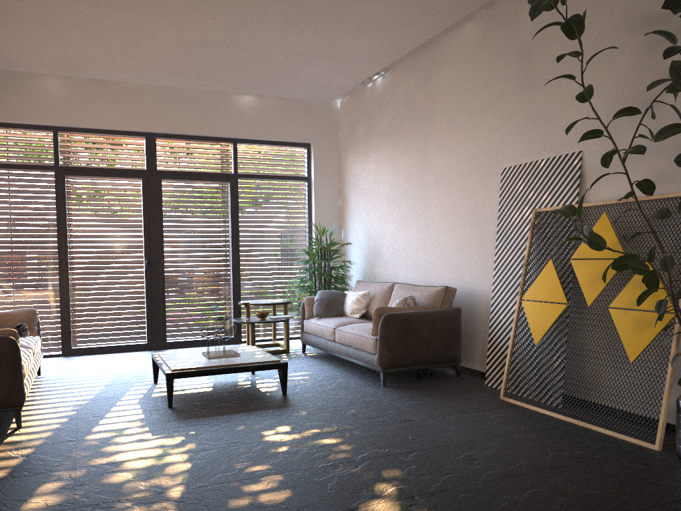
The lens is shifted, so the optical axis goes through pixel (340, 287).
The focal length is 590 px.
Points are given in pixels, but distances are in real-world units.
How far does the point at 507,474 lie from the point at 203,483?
5.46ft

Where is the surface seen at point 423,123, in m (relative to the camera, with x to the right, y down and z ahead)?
(0.94, -1.87, 6.71)

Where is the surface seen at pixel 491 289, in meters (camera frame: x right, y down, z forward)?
(1.46, 0.02, 5.70)

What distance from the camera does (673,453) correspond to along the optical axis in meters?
3.56

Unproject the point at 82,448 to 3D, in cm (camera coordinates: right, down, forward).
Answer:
(-167, 104, 382)

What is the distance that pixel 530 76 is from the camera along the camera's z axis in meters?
5.10

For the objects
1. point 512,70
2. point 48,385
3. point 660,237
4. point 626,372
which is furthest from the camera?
point 48,385

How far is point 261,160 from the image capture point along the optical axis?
28.0 feet

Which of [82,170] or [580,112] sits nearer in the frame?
[580,112]

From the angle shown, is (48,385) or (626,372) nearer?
(626,372)

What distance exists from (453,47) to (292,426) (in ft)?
13.9

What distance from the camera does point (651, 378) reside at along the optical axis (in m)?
4.11

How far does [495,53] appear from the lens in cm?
551

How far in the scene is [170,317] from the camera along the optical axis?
812 centimetres

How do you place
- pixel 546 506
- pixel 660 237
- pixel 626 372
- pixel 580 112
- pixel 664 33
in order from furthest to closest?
pixel 580 112 > pixel 626 372 > pixel 660 237 > pixel 664 33 > pixel 546 506

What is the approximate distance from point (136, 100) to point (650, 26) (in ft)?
19.8

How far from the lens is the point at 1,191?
23.8 feet

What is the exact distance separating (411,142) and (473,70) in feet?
4.23

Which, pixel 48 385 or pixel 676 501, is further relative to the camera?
pixel 48 385

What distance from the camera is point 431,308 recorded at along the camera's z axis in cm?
587

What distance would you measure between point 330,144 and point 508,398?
17.0 feet

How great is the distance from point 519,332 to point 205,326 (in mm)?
4813

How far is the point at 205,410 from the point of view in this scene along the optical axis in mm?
4727
